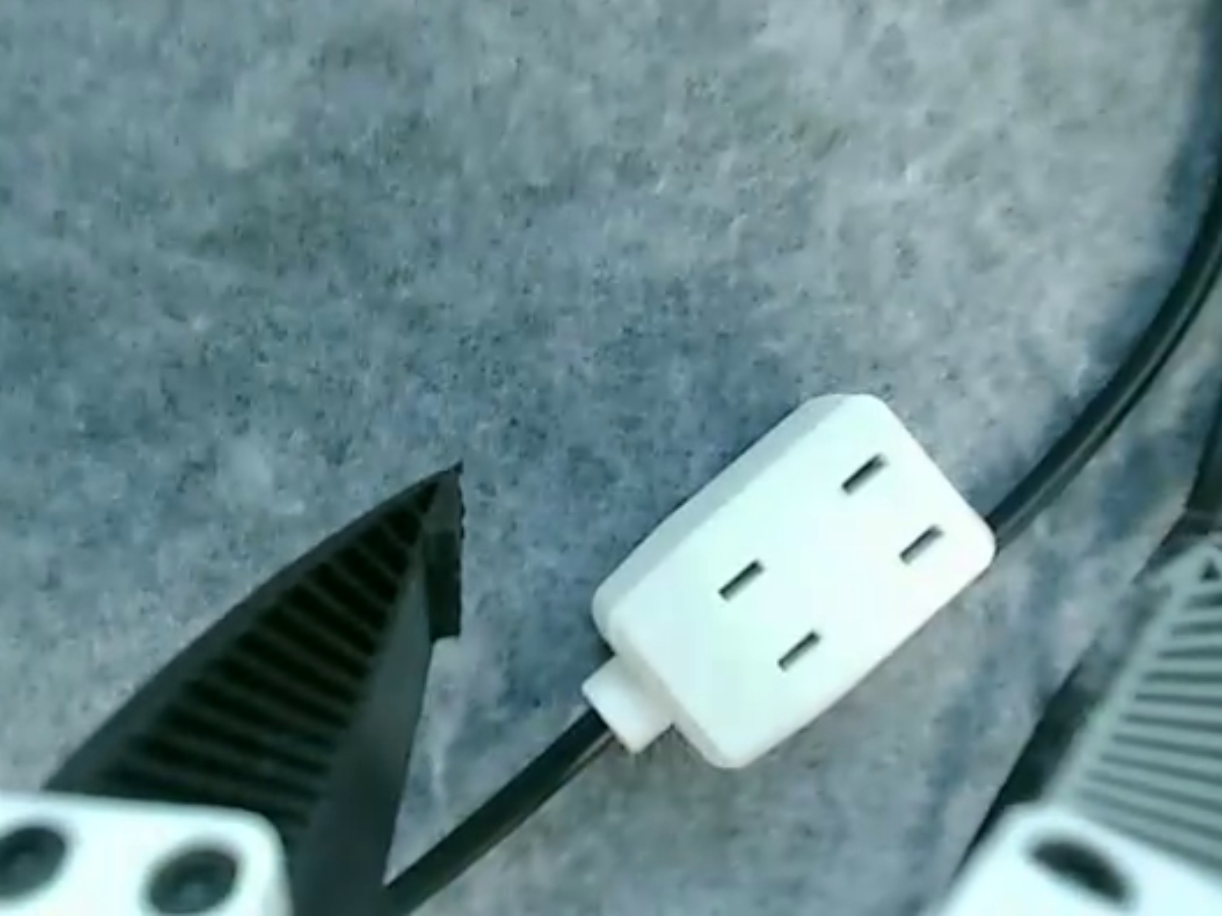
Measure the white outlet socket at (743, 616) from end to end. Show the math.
Real size ≈ 5.7 cm
Opposite edges: (613, 729), (928, 459)
Size in pixels = √((928 − 613)² + (729 − 459)²) = 415 px
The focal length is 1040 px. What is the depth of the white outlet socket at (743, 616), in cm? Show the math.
Depth = focal length × real size / size in pixels = 1040 × 5.7 / 415 = 14.3 cm
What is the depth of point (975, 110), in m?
0.16
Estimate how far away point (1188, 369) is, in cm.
14.5
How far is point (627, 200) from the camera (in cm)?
17.4
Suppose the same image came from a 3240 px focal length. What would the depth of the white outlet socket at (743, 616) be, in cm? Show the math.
Depth = focal length × real size / size in pixels = 3240 × 5.7 / 415 = 44.5 cm
